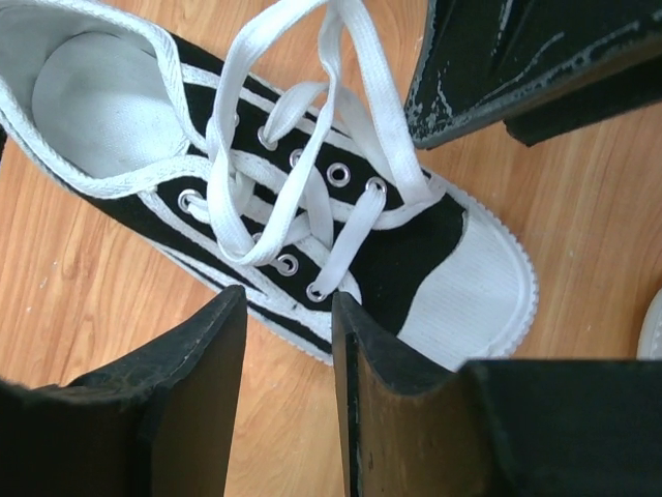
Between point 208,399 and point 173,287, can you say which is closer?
point 208,399

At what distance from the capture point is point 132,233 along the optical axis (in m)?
0.224

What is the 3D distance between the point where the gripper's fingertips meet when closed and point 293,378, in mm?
85

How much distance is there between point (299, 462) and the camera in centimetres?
21.9

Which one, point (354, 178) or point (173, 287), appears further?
point (173, 287)

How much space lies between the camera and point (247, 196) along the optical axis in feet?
0.483

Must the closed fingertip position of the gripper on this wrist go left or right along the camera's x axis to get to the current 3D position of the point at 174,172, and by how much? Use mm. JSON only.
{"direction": "left", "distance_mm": 37}

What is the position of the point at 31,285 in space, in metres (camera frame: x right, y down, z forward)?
(-0.160, 0.020, 0.226)

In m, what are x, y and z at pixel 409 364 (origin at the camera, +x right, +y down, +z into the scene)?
(0.014, 0.022, 0.084)

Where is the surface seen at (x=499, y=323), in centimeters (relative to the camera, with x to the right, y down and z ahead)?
(6.5, 2.9, 17.6)

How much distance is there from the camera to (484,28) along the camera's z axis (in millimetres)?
110

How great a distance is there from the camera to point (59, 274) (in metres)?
0.226

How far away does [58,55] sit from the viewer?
185mm

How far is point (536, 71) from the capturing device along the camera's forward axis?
10.1 cm

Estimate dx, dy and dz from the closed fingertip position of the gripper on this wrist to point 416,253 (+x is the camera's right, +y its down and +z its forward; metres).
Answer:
(0.048, -0.015, 0.029)

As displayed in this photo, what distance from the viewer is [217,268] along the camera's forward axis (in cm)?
17.1

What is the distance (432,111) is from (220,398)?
0.318 ft

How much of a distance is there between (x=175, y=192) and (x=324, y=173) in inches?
2.06

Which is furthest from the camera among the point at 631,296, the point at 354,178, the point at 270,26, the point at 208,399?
the point at 631,296

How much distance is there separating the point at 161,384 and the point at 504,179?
190mm

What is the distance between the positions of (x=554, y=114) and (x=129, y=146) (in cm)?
16.9

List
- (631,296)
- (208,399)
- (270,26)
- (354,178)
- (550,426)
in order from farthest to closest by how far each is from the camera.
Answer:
(631,296), (354,178), (270,26), (208,399), (550,426)

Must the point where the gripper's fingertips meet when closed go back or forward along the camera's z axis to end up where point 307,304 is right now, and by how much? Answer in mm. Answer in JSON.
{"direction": "forward", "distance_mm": 26}

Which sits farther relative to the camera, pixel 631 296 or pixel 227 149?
pixel 631 296

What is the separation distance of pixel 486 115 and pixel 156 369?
0.323ft

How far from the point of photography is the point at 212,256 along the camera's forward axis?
16.5 cm

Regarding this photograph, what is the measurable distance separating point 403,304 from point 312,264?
40 mm
